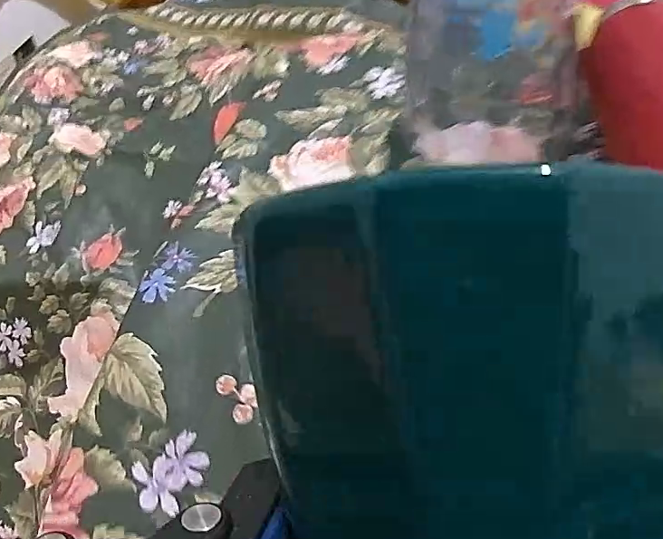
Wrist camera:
camera range gap pixel (x=254, y=160) over pixel (x=196, y=342): 1.8 inches
camera range gap pixel (x=506, y=105) over the dark green cup seen at (x=478, y=409): 4.6 inches
camera range gap the floral cloth seen at (x=62, y=336) over pixel (x=251, y=452): 3.1 inches
camera range gap pixel (x=148, y=63) over pixel (x=187, y=486): 12.6 inches
distance from camera to pixel (x=539, y=274): 2.3 inches
